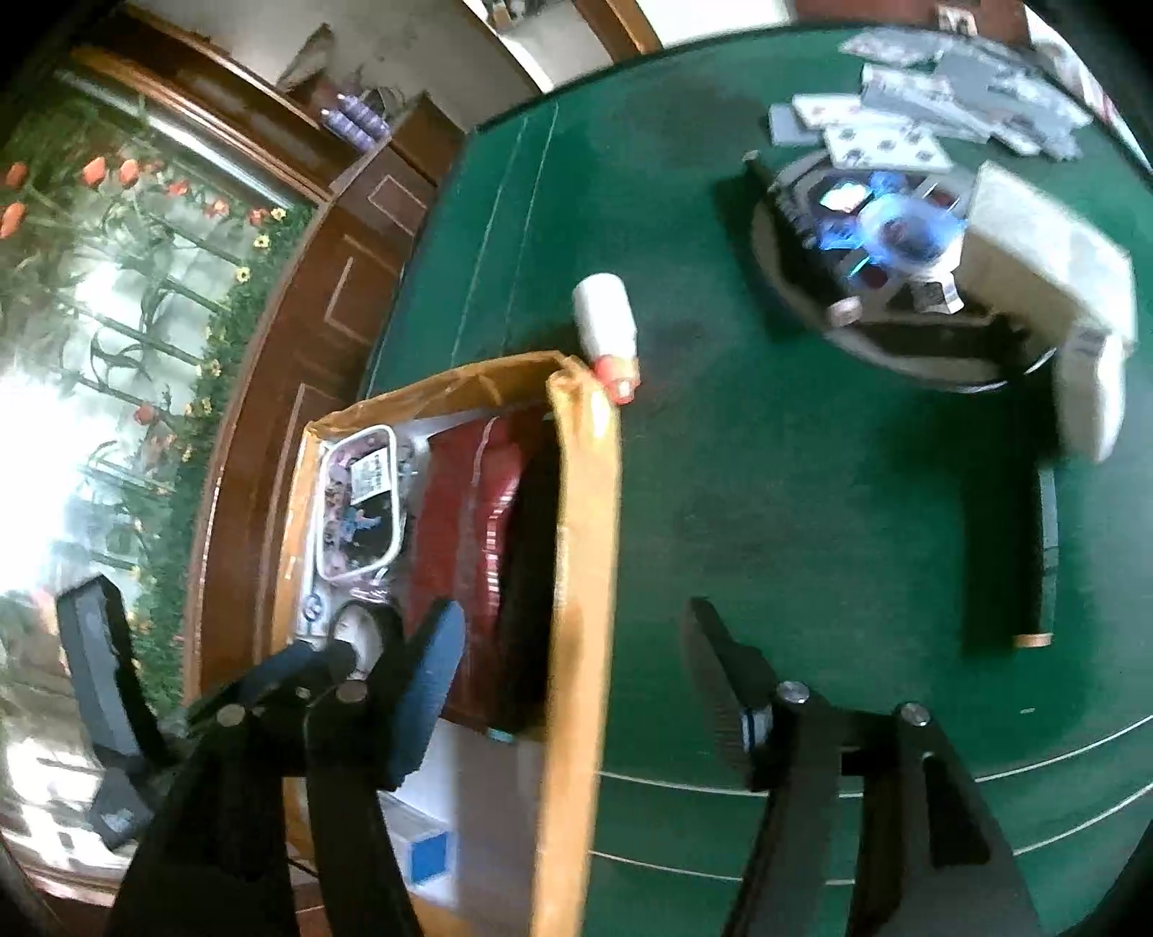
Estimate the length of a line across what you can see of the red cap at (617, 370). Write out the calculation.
Real size ≈ 2.4 cm
Edge pixels: (610, 355), (631, 399)
Size in pixels = √((631 - 610)² + (399 - 355)²) = 49 px
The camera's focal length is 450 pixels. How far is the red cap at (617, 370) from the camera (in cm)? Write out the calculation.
Distance from the camera = focal length × real size / size in pixels = 450 × 2.4 / 49 = 22.0 cm
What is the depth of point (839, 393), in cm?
16.7
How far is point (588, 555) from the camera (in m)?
0.175
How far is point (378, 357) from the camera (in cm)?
35.3
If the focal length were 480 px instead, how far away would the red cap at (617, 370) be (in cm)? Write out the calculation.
Distance from the camera = focal length × real size / size in pixels = 480 × 2.4 / 49 = 23.5 cm
